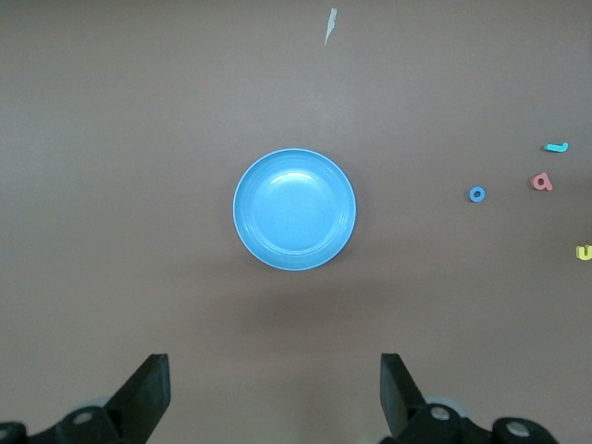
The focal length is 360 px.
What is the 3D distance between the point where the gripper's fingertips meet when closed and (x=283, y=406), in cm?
55.4

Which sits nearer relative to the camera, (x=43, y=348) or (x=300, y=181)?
(x=300, y=181)

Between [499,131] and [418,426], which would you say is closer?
[418,426]

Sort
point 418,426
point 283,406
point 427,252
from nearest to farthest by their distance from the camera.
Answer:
point 418,426
point 427,252
point 283,406

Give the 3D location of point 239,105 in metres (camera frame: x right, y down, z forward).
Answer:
(-0.096, -0.193, 0.574)

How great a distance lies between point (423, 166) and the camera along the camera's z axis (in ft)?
1.916

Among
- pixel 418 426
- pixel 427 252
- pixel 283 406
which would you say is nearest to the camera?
pixel 418 426

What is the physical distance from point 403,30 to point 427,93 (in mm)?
103

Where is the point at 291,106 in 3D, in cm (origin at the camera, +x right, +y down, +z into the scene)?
(-1.1, -19.1, 57.2)

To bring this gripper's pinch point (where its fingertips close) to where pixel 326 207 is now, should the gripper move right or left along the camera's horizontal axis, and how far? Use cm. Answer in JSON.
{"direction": "right", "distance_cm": 5.5}

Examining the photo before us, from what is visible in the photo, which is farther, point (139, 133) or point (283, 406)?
point (283, 406)

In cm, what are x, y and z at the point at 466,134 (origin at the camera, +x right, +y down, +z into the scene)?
(27.1, -14.8, 57.6)

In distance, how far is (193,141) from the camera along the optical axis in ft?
1.911

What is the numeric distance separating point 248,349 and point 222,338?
50 millimetres

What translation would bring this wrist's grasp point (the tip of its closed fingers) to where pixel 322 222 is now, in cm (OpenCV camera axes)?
(4.9, -6.8, 42.6)

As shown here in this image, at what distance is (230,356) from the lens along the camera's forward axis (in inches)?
25.06

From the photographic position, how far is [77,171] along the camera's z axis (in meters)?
0.592

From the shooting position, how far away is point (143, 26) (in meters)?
0.557

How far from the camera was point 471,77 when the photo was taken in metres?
0.562

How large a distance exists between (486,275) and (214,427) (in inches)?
22.07

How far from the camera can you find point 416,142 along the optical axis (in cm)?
57.8

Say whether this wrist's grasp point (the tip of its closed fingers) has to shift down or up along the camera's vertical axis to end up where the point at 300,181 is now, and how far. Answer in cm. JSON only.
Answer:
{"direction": "up", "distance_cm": 13.4}

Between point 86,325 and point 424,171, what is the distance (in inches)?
25.27

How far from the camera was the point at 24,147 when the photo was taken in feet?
1.929

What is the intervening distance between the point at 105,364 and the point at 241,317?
0.266 meters

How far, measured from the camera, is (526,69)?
559 mm

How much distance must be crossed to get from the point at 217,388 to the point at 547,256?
620mm
